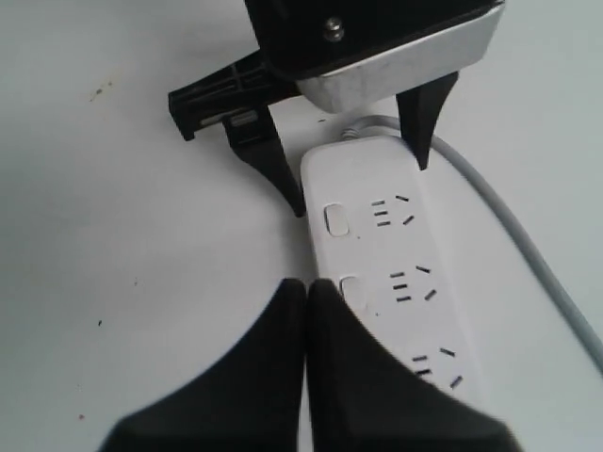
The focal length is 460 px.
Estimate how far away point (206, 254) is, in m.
0.28
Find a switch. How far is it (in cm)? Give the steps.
Pixel: (335, 218)
Edge pixels: (332, 205), (339, 236)
Span in the image = sqrt((339 - 332)**2 + (236 - 205)**2) = 32 px
Actual span ~ 1.8 cm
Distance = focal length * actual span / span in the image = 460 * 1.8 / 32 = 25.9 cm
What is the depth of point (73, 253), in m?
0.29
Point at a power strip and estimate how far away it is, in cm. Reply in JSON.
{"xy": [375, 249], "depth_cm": 25.2}
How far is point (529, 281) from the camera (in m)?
0.28
